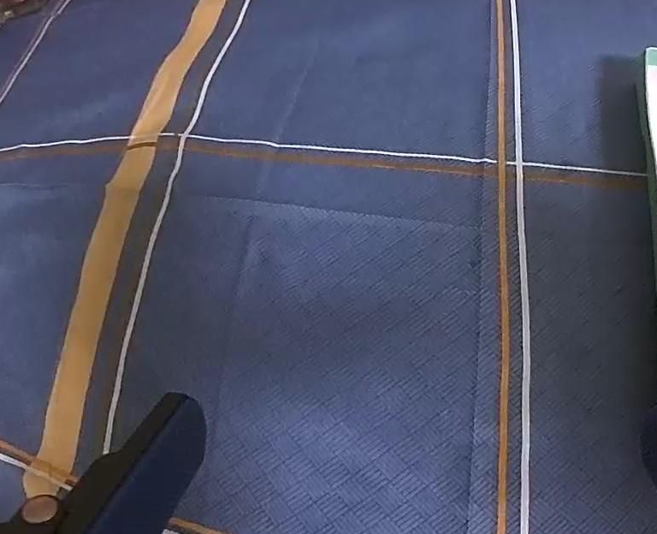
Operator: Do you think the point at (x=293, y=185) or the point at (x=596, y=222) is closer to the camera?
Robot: The point at (x=596, y=222)
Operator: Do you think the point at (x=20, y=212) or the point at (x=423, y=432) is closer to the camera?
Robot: The point at (x=423, y=432)
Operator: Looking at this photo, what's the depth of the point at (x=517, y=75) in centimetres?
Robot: 28.5 centimeters
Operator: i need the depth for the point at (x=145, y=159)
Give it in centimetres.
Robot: 31.0 centimeters
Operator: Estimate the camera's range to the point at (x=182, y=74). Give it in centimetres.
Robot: 34.0 centimeters
